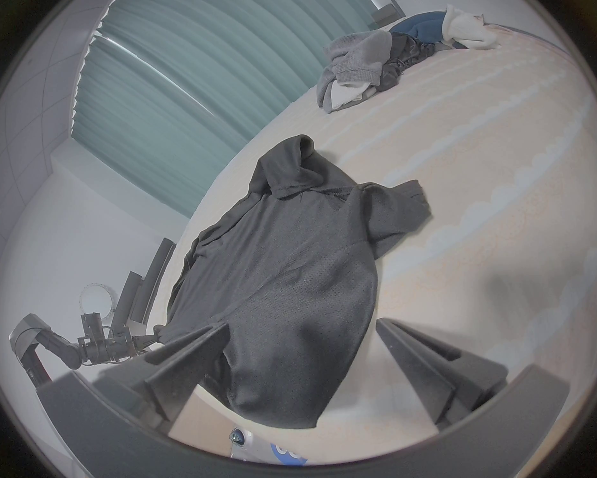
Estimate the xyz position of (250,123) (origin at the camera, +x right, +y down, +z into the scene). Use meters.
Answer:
(-0.456, -1.102, 1.356)

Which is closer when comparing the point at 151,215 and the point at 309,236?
the point at 309,236

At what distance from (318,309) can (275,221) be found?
139 mm

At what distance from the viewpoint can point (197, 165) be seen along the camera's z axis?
1668 mm

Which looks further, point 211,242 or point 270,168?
point 211,242

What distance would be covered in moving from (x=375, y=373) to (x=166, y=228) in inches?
111.73

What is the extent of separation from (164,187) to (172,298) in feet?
7.390

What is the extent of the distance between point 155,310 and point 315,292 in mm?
884

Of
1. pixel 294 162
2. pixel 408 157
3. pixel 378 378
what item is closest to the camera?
pixel 378 378

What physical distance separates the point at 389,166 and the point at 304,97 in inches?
39.08

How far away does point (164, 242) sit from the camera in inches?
77.99

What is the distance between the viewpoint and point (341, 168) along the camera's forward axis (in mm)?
190

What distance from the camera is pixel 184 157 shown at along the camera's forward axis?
156.5 centimetres

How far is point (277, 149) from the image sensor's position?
19.2cm

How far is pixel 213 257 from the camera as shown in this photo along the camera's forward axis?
316 mm

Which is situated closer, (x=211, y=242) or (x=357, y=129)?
(x=357, y=129)

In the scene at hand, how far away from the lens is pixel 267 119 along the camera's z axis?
1334 millimetres

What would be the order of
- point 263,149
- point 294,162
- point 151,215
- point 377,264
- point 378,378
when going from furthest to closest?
point 151,215 → point 263,149 → point 294,162 → point 377,264 → point 378,378

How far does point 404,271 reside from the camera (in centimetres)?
9.3

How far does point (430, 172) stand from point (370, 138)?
104mm

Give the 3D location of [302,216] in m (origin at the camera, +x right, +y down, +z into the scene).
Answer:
(0.005, -0.026, 0.186)

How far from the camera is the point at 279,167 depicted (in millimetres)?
191

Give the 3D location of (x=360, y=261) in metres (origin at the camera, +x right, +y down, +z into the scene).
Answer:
(0.043, 0.015, 0.109)
